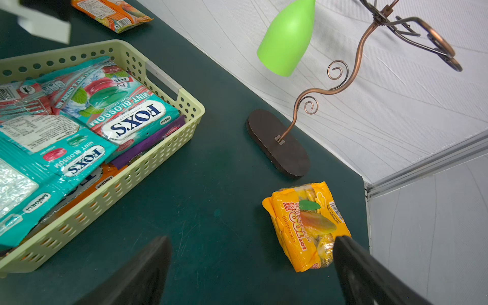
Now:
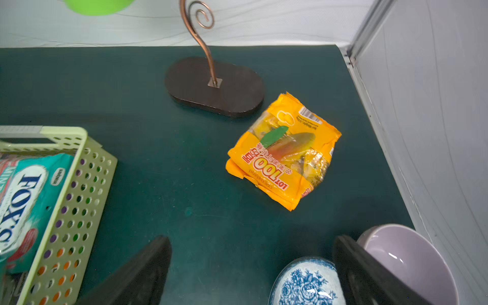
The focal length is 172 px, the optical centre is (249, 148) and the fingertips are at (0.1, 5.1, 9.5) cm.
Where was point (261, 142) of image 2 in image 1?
[299, 202]
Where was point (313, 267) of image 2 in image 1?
out of view
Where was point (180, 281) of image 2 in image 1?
[183, 263]
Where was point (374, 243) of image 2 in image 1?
out of view
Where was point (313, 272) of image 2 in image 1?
out of view
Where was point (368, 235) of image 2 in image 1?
out of view
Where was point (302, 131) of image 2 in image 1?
[328, 217]
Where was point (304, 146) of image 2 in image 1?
[326, 229]
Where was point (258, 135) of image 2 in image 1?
[299, 196]
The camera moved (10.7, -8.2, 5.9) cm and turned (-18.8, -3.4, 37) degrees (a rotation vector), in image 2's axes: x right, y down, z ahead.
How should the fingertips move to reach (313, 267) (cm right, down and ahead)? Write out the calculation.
Same point in image 1: out of view, so can't triangulate
Depth ≈ 23.6 cm
Right of the camera ≈ 8.8 cm
Down from the camera ≈ 15.3 cm
From the fingertips = (right, down, depth) - fingertips = (8.8, 15.3, 23.6) - (0.1, 5.1, 9.5) = (8.7, 10.2, 14.1) cm
If I closed now, would that point be between the fingertips? no
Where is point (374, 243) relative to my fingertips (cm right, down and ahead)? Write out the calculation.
Same point in image 1: out of view, so can't triangulate
Depth ≈ 25.4 cm
Right of the camera ≈ 18.4 cm
Down from the camera ≈ 13.2 cm
From the fingertips = (right, down, depth) - fingertips = (18.4, 13.2, 25.4) - (0.1, 5.1, 9.5) = (18.3, 8.1, 15.9) cm
If I closed now, would that point be between the fingertips? no
